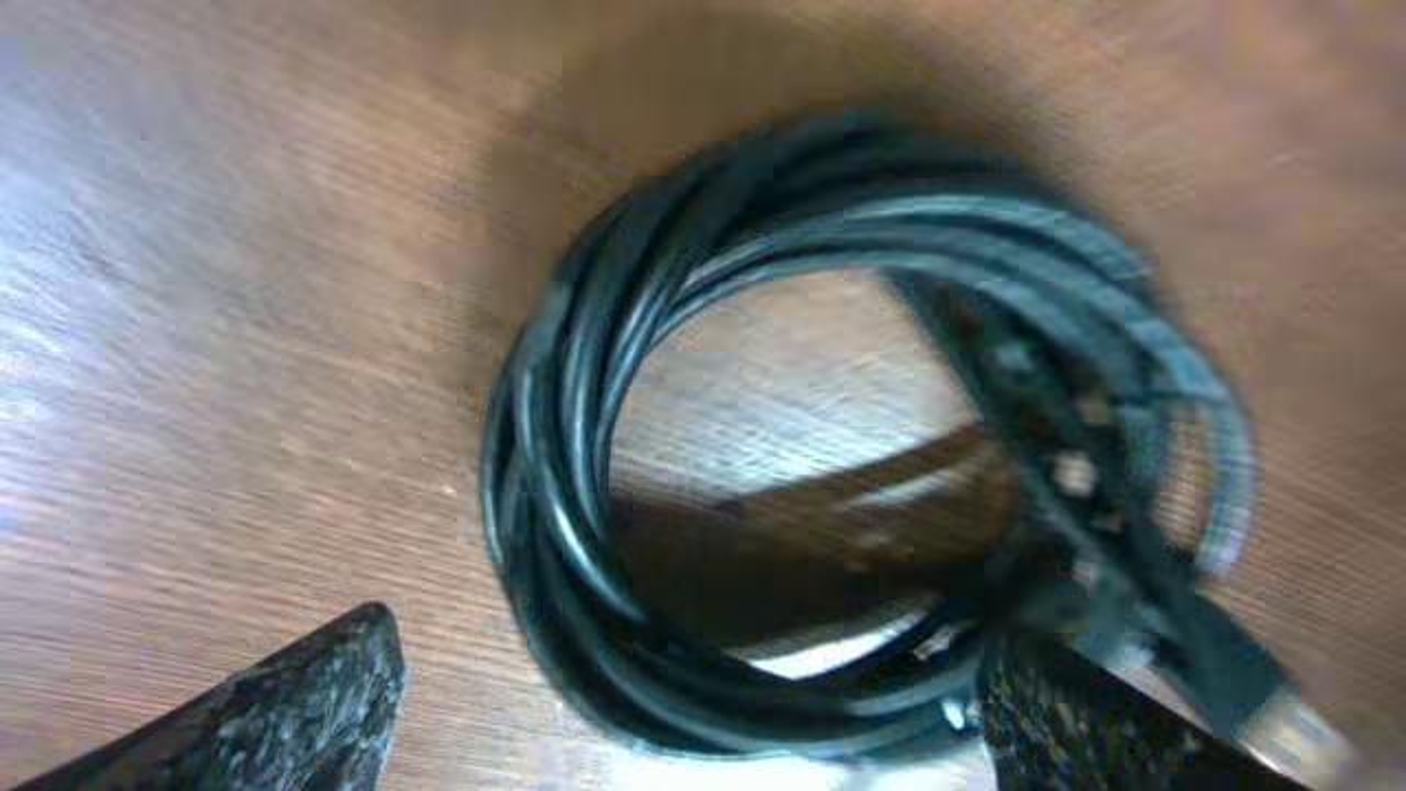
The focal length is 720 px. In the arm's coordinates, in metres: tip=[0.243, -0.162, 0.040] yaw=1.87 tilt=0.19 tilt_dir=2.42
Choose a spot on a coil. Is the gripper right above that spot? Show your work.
Coil: pixel (539, 440)
Where the gripper would land: (658, 477)
Gap right in the image ≈ -0.021 m
Gap up in the image ≈ 0.019 m
Image right, in the arm's axes = (cos(yaw), sin(yaw)) = (cos(1.87), sin(1.87)) = (-0.295, 0.956)
Image up, in the arm's axes = (-sin(yaw), cos(yaw)) = (-0.956, -0.295)
Move = gap right × image right + gap up × image up = -0.021 × (-0.295, 0.956) + 0.019 × (-0.956, -0.295) = (-0.012, -0.026) m
New position = tip + move = (0.243, -0.162) + (-0.012, -0.026) = (0.231, -0.188) m
Length of the move = √((-0.012)² + (-0.026)²) = 0.029 m
Lined up (within 0.02 m)? 0.029 ≥ 0.02, so no
